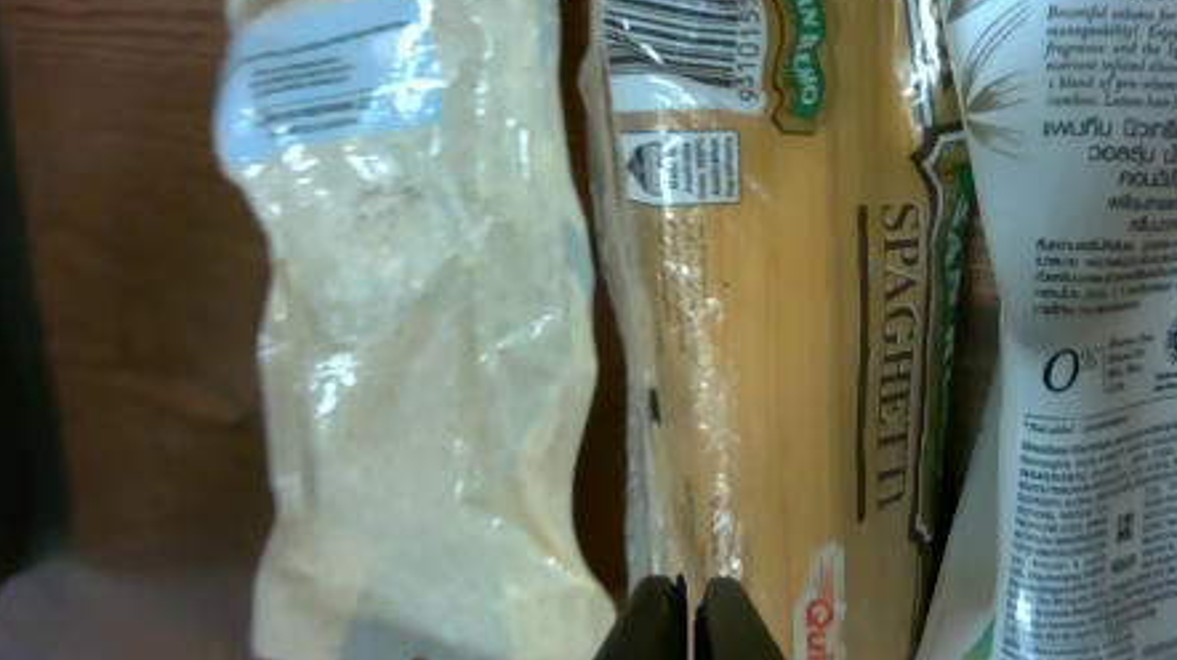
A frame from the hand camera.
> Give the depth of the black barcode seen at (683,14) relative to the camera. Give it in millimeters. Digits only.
131
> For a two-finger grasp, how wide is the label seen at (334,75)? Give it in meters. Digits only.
0.032
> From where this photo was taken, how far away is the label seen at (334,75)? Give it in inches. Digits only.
8.6
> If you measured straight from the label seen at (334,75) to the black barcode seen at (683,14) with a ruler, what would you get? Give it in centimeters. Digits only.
12.5
